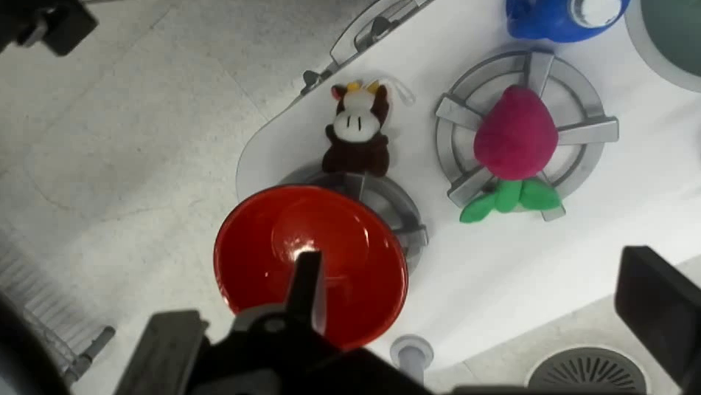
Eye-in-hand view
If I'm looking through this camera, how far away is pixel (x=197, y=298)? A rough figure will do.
46 in

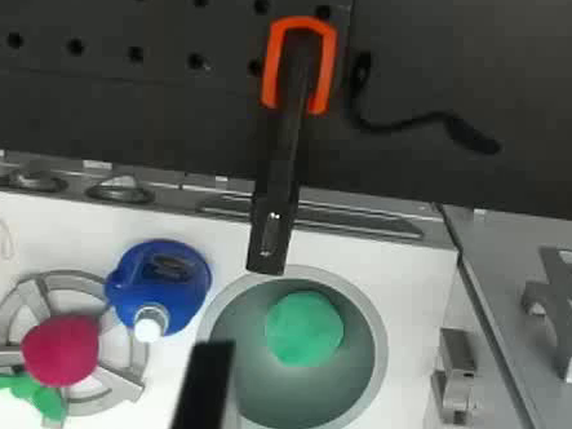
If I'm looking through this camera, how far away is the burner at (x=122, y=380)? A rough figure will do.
31 in

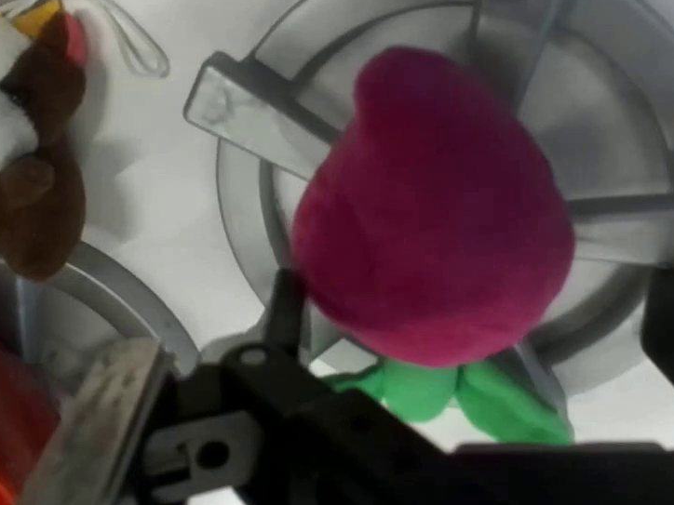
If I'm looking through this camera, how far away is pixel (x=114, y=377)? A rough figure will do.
4 in

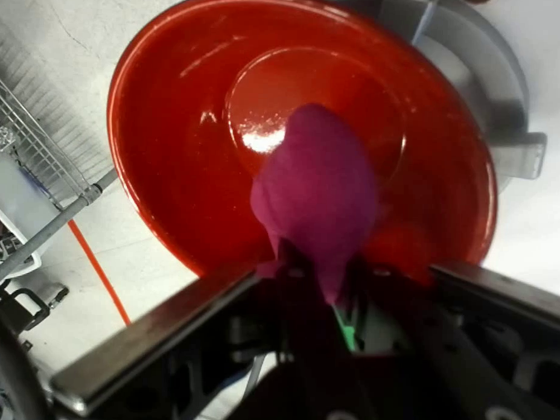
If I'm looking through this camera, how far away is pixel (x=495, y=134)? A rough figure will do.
8 in

